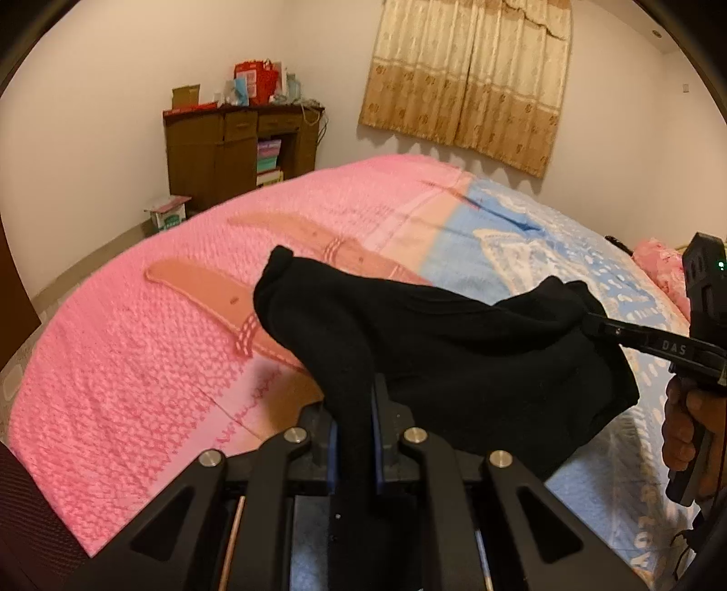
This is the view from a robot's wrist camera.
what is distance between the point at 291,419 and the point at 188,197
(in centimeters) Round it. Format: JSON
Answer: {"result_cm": 177}
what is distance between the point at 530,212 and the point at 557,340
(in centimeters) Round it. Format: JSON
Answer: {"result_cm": 77}
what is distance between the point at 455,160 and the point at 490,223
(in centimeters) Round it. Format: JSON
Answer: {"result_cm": 174}
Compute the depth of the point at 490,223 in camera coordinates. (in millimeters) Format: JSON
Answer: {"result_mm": 498}
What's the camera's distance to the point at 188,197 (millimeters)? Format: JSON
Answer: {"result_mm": 1403}
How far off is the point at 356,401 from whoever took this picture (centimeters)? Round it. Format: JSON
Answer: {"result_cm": 11}
